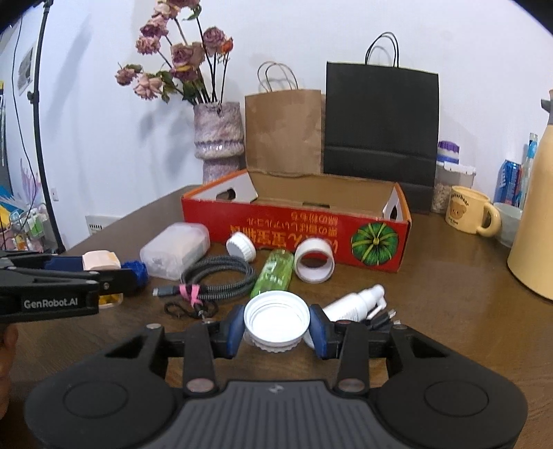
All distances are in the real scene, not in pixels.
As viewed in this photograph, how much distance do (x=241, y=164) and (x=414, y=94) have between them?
1.589ft

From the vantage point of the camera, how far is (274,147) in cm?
60.0

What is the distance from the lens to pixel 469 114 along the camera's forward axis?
1.498 ft

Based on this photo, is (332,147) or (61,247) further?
(61,247)

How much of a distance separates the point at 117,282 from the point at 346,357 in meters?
0.154

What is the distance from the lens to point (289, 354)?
0.202 m

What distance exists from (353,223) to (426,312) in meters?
0.133

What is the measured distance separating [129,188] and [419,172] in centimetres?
99.8

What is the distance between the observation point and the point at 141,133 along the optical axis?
76.4cm

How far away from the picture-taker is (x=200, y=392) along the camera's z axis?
2.09 inches

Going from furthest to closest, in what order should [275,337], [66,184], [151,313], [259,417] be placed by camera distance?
[66,184] → [151,313] → [275,337] → [259,417]

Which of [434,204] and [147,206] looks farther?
[147,206]

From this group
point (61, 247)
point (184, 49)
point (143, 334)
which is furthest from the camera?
point (61, 247)

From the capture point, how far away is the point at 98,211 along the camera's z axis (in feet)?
3.328

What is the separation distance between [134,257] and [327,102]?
1.579 ft

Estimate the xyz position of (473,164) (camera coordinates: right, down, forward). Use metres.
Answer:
(0.525, -0.228, 0.513)

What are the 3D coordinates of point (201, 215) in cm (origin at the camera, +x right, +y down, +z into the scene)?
(-11.4, -5.1, 36.9)

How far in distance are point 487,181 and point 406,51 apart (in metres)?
0.409

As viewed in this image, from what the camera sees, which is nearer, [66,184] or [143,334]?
[143,334]

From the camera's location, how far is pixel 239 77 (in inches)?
23.43

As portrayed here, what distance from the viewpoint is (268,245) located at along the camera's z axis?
1.156ft

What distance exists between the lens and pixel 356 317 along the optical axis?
211mm

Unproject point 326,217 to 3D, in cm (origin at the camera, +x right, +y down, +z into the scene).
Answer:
(5.8, -3.8, 30.2)
